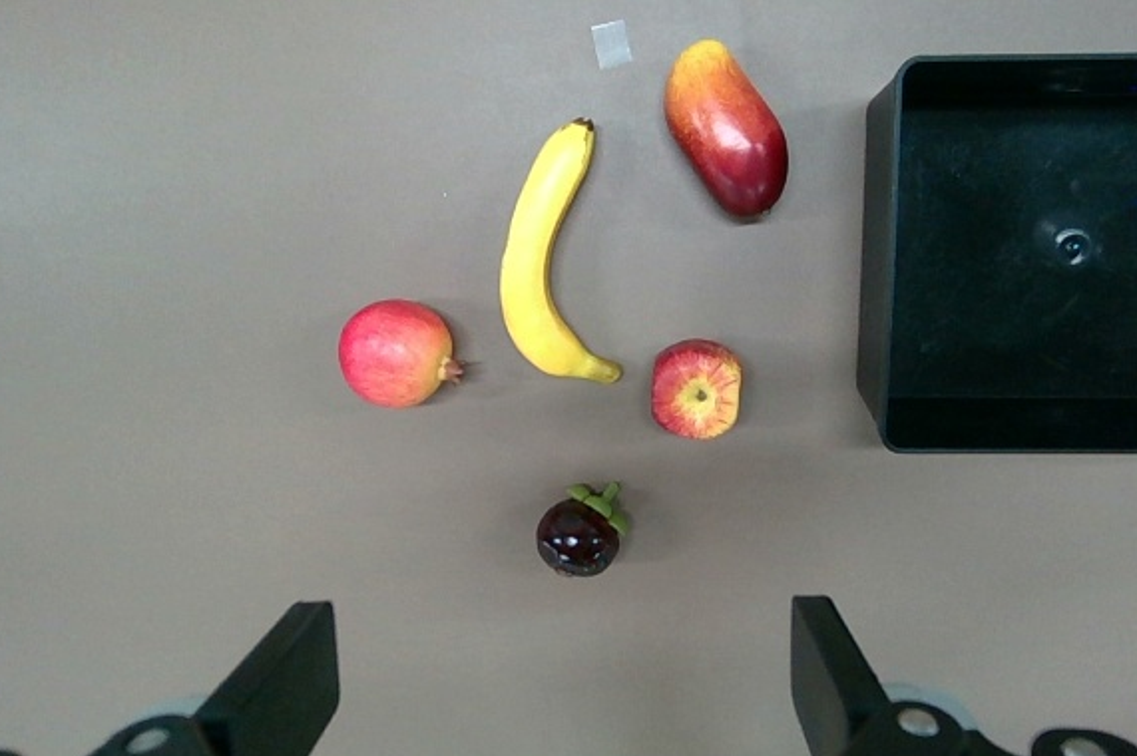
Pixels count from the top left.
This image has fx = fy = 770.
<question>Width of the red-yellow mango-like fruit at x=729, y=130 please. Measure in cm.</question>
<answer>Approximately 6.1 cm</answer>
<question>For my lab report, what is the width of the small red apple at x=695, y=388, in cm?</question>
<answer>Approximately 6.0 cm</answer>
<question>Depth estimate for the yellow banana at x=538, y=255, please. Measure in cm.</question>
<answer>Approximately 53.6 cm</answer>
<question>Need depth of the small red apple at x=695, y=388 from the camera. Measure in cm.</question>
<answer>Approximately 51.6 cm</answer>
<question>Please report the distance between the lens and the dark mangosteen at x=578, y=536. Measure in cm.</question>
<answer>Approximately 55.1 cm</answer>
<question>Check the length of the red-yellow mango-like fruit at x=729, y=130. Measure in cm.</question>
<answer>Approximately 11.7 cm</answer>
